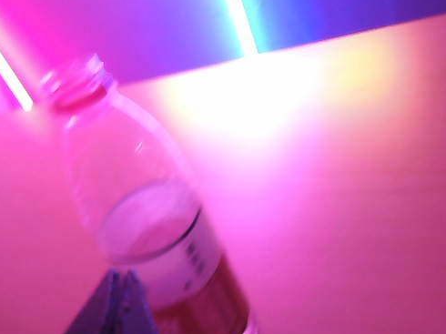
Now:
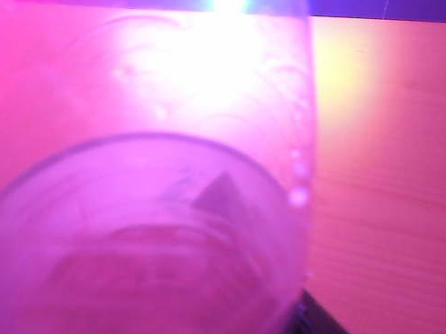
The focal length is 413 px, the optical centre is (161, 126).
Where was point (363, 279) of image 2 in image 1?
[321, 230]
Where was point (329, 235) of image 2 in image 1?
[301, 209]
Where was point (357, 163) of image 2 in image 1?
[321, 157]
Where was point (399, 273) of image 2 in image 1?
[342, 221]
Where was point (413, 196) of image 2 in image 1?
[357, 170]
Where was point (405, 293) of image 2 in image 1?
[345, 232]
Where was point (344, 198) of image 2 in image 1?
[312, 184]
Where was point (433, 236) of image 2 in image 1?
[367, 193]
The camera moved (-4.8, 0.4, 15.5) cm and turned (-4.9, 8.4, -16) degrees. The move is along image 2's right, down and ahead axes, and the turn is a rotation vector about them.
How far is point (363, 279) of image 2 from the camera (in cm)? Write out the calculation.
Match in image 1: (321, 230)
Lens distortion: small
With the camera's turn undone = (321, 230) rotated by (4.9, -8.4, 16) degrees = (225, 220)
Shift in x = 225 - 363 = -138 px
Pixels from centre = 225 - 161 = 64 px
Depth = (focal length × move right - pixels from centre × move ahead) / shift = (413 × (-4.8) - 64 × 15.5) / (-138) = (-1982.4 - 992) / (-138) = -2974.4 / (-138) = 21.6 cm
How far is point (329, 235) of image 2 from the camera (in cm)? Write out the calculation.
Match in image 1: (301, 209)
Lens distortion: small
With the camera's turn undone = (301, 209) rotated by (4.9, -8.4, 16) degrees = (214, 196)
Shift in x = 214 - 329 = -115 px
Pixels from centre = 214 - 161 = 53 px
Depth = (focal length × move right - pixels from centre × move ahead) / shift = (413 × (-4.8) - 53 × 15.5) / (-115) = (-1982.4 - 821.5) / (-115) = -2803.9 / (-115) = 24.4 cm
